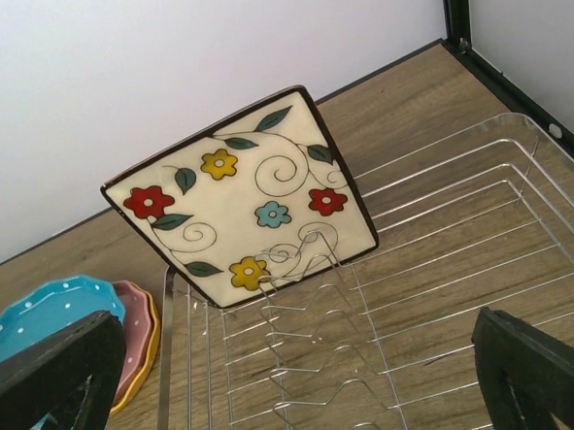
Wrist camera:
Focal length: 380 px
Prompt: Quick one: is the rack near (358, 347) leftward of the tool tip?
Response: no

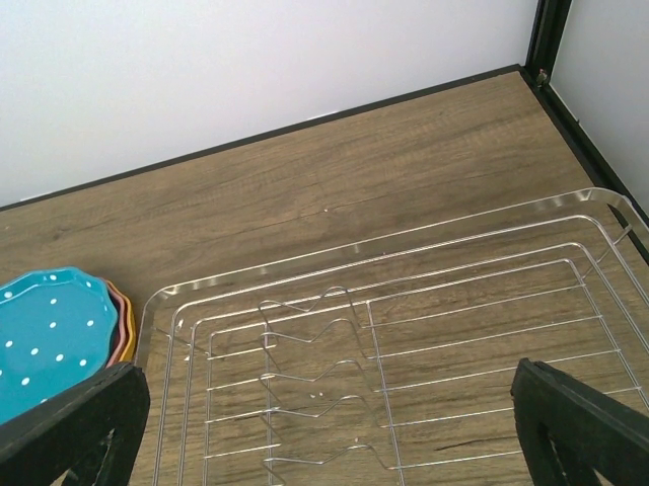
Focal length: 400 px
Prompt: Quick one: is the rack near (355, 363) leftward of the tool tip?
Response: no

